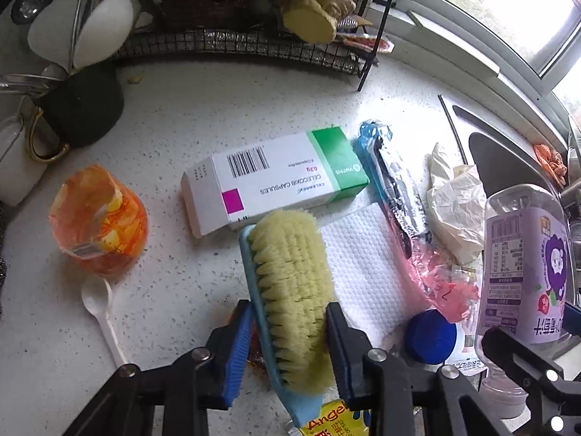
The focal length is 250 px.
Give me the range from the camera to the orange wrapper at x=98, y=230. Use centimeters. Approximately 10 cm.
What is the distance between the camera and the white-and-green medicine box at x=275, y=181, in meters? Approximately 0.16 m.
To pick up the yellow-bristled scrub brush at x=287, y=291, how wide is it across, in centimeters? Approximately 3 cm.
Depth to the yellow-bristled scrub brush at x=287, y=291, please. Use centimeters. Approximately 10 cm.
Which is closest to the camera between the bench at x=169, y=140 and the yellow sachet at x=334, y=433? The yellow sachet.
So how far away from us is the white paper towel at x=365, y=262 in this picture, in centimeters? Approximately 17 cm.
